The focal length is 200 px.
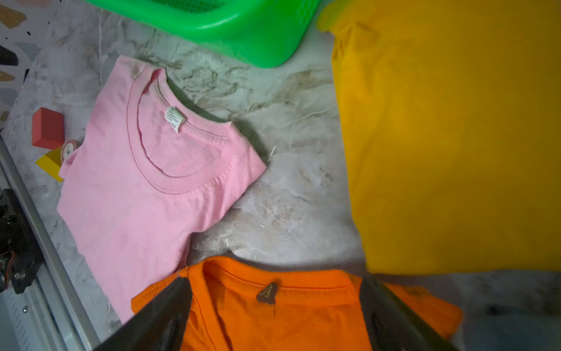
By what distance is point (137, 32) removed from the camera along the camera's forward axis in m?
0.31

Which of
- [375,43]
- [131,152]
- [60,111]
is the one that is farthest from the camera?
[60,111]

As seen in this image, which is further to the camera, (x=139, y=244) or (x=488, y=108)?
(x=139, y=244)

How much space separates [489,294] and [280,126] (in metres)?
0.20

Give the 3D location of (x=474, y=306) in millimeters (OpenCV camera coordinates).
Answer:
(132, 83, 131)

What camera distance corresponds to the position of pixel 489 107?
0.13 meters

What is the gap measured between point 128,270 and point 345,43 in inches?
12.88

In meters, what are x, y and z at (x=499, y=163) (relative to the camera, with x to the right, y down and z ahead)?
(0.142, -0.006, 0.124)

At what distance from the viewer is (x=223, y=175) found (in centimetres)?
19.9

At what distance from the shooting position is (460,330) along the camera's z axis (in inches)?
5.20

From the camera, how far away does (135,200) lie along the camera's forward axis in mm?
248

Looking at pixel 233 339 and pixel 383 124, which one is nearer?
pixel 383 124

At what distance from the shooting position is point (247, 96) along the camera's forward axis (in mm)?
221

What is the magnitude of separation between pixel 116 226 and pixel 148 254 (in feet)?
0.26

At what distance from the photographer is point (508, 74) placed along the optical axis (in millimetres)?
129

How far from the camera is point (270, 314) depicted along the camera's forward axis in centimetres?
16.5

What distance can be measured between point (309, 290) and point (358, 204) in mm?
75

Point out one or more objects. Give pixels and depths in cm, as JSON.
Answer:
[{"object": "neck label", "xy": [266, 293], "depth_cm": 16.6}]
